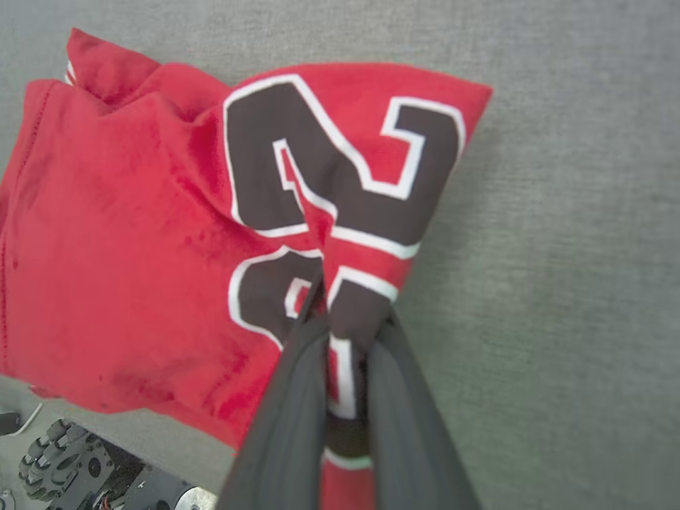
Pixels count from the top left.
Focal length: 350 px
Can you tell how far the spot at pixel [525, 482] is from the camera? about 11.9 cm
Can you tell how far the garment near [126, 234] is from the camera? about 14.8 cm
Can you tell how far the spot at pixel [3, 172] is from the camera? about 23.3 cm
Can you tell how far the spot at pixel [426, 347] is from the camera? about 13.0 cm
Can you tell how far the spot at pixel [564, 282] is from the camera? about 11.5 cm
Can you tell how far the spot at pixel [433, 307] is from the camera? about 12.9 cm
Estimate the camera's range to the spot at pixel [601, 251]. about 11.2 cm
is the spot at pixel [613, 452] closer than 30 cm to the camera yes
